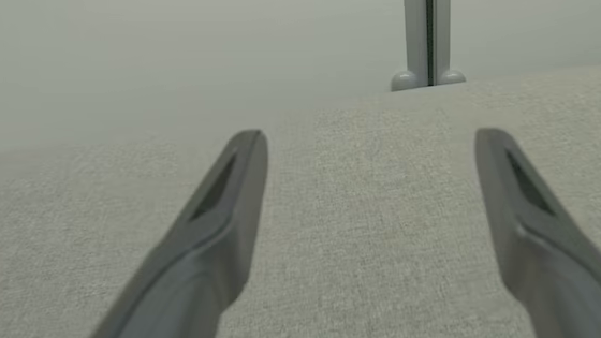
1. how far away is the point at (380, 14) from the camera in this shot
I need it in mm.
708 mm
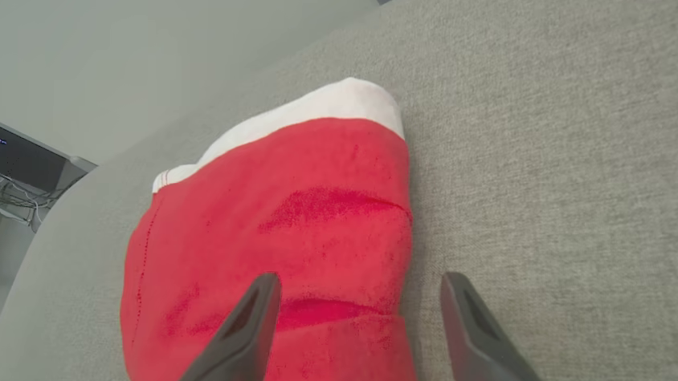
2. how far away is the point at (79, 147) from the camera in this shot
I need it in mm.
1103 mm
